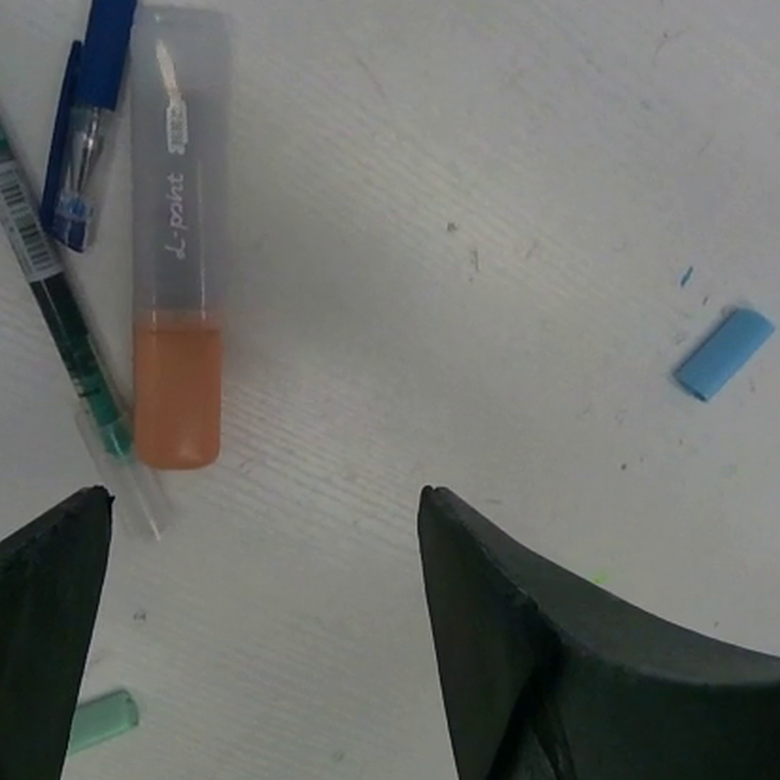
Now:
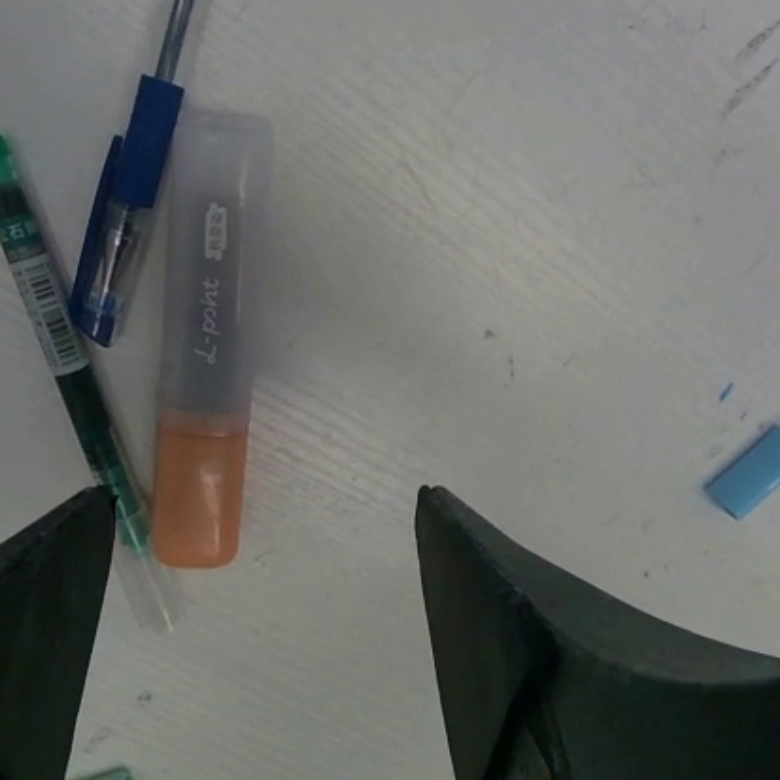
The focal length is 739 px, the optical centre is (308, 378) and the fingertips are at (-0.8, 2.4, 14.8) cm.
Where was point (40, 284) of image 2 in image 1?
[10, 190]
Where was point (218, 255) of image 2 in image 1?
[180, 149]
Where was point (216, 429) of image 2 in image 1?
[190, 326]
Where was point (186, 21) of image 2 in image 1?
out of view
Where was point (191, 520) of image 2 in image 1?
[173, 423]
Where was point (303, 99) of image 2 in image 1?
out of view
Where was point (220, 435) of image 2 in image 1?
[194, 332]
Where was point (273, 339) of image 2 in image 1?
[241, 238]
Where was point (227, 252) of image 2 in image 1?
[189, 145]
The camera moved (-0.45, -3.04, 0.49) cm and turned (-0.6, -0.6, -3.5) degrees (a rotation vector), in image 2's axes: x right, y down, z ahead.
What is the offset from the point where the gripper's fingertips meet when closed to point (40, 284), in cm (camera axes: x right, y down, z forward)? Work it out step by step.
In image 1: (10, 190)
Lens distortion: small
Without the rotation = (10, 190) rotated by (0.6, 0.6, 3.5) degrees = (30, 165)
Disparity in y = 165 - 284 = -119 px
Pixels from centre = 165 - 378 = -213 px
Depth = (focal length * move down - pixels from centre * move ahead) / disparity = (739 * (-3.04) - (-213) * 0.49) / (-119) = (-2246.56 - (-104.37)) / (-119) = -2142.19 / (-119) = 18.0 cm
Right of the camera = (x - centre x) * depth / focal length = (40 - 308) * 18.0 / 739 = -6.5 cm
Down from the camera = (y - centre y) * depth / focal length = (284 - 378) * 18.0 / 739 = -2.3 cm
From the fingertips = (right, down, depth) - fingertips = (-6.5, -2.3, 18.0) - (-0.8, 2.4, 14.8) = (-5.7, -4.7, 3.2) cm
Between the fingers? no
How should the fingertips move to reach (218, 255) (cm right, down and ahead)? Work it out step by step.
In image 1: (180, 149)
Lens distortion: small
Without the rotation = (180, 149) rotated by (0.6, 0.6, 3.5) degrees = (202, 134)
Disparity in y = 134 - 255 = -121 px
Pixels from centre = 134 - 378 = -244 px
Depth = (focal length * move down - pixels from centre * move ahead) / disparity = (739 * (-3.04) - (-244) * 0.49) / (-121) = (-2246.56 - (-119.56)) / (-121) = -2127 / (-121) = 17.6 cm
Right of the camera = (x - centre x) * depth / focal length = (218 - 308) * 17.6 / 739 = -2.1 cm
Down from the camera = (y - centre y) * depth / focal length = (255 - 378) * 17.6 / 739 = -2.9 cm
From the fingertips = (right, down, depth) - fingertips = (-2.1, -2.9, 17.6) - (-0.8, 2.4, 14.8) = (-1.3, -5.3, 2.8) cm
Between the fingers? no
